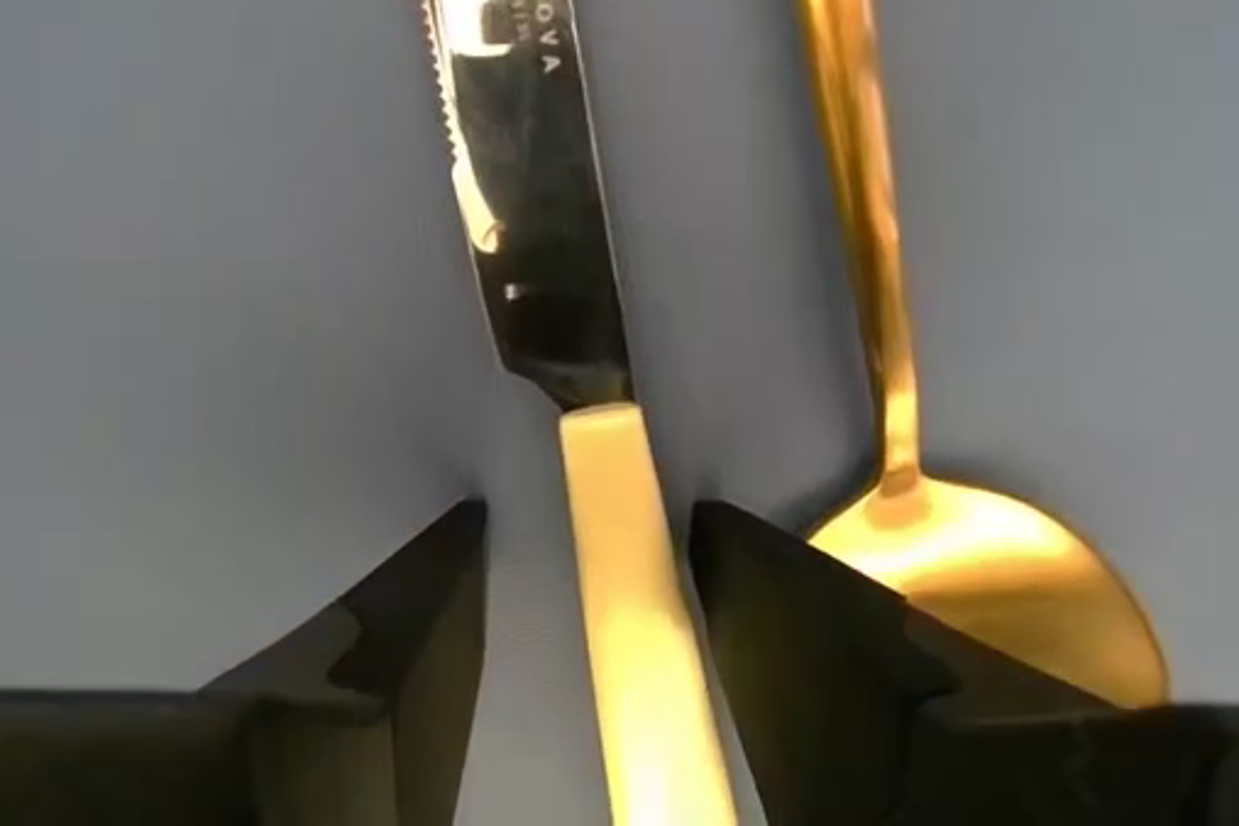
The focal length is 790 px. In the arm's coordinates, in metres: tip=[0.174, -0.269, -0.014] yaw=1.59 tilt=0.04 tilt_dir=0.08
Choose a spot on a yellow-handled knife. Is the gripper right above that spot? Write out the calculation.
Yellow-handled knife: at (573, 411)
Where the gripper would land: (591, 531)
Error right in the image ≈ -0.003 m
Error up in the image ≈ 0.017 m
Image right, in the arm's axes = (cos(yaw), sin(yaw)) = (cos(1.59), sin(1.59)) = (-0.019, 1.000)
Image up, in the arm's axes = (-sin(yaw), cos(yaw)) = (-1.000, -0.019)
Move = error right × image right + error up × image up = -0.003 × (-0.019, 1.000) + 0.017 × (-1.000, -0.019) = (-0.017, -0.003) m
Target = tip + move = (0.174, -0.269) + (-0.017, -0.003) = (0.157, -0.272) m
Length of the move = √((-0.017)² + (-0.003)²) = 0.017 m
Lined up (within 0.02 m)? 0.017 < 0.02, so yes
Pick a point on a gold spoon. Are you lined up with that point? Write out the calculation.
Gold spoon: at (902, 438)
Where the gripper would land: (591, 531)
Error right in the image ≈ 0.041 m
Error up in the image ≈ 0.014 m
Image right, in the arm's axes = (cos(yaw), sin(yaw)) = (cos(1.59), sin(1.59)) = (-0.019, 1.000)
Image up, in the arm's axes = (-sin(yaw), cos(yaw)) = (-1.000, -0.019)
Move = error right × image right + error up × image up = 0.041 × (-0.019, 1.000) + 0.014 × (-1.000, -0.019) = (-0.015, 0.041) m
Target = tip + move = (0.174, -0.269) + (-0.015, 0.041) = (0.159, -0.228) m
Length of the move = √((-0.015)² + 0.041²) = 0.044 m
Lined up (within 0.02 m)? 0.044 ≥ 0.02, so no
